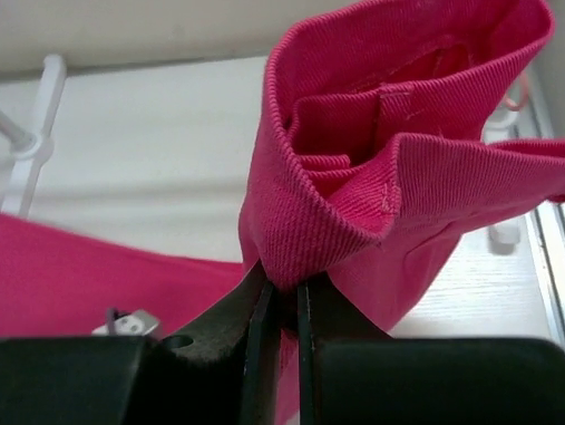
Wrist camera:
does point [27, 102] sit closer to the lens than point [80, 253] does no
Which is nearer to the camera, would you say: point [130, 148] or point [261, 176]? point [261, 176]
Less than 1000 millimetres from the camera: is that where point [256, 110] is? yes
